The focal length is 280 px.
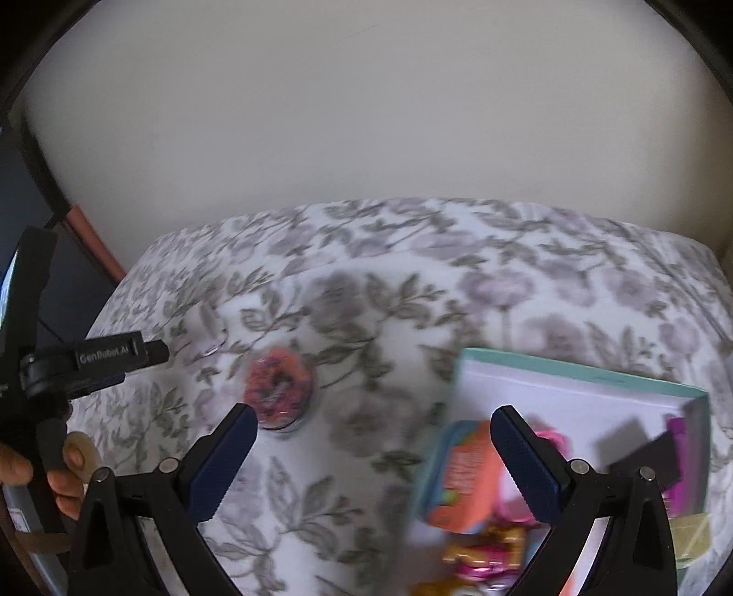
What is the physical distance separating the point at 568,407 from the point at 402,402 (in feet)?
0.408

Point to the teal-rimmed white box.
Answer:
(572, 371)

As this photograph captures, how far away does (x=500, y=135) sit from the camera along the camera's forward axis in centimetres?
26.0

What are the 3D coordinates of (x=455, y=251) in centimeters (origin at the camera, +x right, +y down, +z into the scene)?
(8.5, -7.3, 27.3)

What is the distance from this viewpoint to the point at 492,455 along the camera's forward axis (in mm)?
135

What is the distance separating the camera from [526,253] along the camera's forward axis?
0.821 ft

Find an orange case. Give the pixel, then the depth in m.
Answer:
(467, 472), 0.136 m

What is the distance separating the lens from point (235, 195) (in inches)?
18.53

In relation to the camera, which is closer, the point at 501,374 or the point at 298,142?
the point at 501,374

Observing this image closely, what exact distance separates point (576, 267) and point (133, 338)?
0.364 metres

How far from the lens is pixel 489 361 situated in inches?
7.10

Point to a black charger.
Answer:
[650, 454]

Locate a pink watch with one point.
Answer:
[554, 440]

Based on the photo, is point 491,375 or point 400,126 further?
point 400,126

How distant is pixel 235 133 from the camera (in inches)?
14.13

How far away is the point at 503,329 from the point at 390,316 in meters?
0.098

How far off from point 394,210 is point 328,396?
0.250 metres

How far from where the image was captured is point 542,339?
0.196m

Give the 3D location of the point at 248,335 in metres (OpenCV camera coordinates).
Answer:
(-0.132, 0.014, 0.280)

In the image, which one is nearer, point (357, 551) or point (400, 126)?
point (357, 551)

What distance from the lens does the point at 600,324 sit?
0.186 meters
